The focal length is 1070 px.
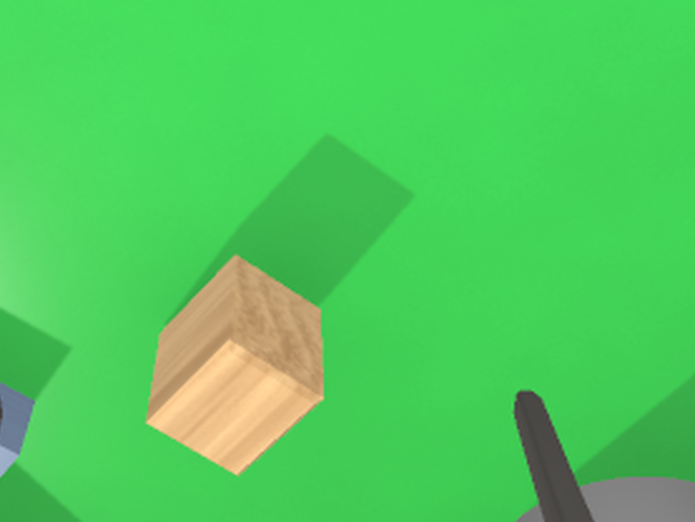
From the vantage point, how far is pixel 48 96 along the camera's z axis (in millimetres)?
189

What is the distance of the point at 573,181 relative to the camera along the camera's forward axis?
0.674 ft

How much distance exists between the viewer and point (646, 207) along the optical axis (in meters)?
0.21

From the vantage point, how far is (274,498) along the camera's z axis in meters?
0.25
